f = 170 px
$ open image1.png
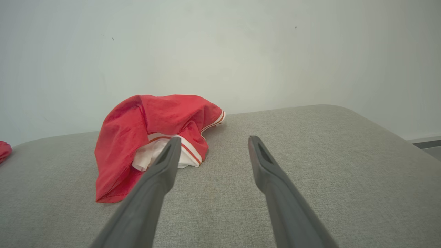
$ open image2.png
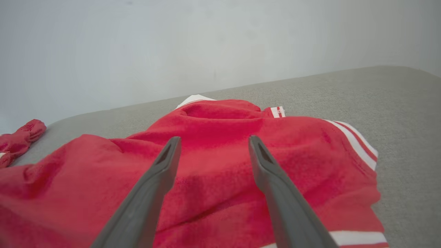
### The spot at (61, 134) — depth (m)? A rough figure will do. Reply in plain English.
It's about 0.38 m away.

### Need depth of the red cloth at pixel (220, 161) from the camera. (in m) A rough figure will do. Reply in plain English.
Somewhere near 0.16 m.

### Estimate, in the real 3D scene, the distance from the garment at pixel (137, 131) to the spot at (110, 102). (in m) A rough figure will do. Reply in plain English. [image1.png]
Around 0.49 m, point to point.

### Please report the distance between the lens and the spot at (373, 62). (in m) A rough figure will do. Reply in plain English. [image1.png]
About 0.56 m from the camera.

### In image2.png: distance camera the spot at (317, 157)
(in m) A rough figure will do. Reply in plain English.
0.15 m.

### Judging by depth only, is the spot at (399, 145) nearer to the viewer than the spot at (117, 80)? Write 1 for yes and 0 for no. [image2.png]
1

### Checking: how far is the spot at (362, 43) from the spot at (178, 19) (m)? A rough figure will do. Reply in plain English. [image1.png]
Somewhere around 0.60 m.

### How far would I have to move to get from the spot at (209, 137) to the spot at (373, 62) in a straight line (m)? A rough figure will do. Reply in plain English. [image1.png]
About 0.64 m.

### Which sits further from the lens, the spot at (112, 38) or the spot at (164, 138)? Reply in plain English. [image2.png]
Probably the spot at (112, 38).

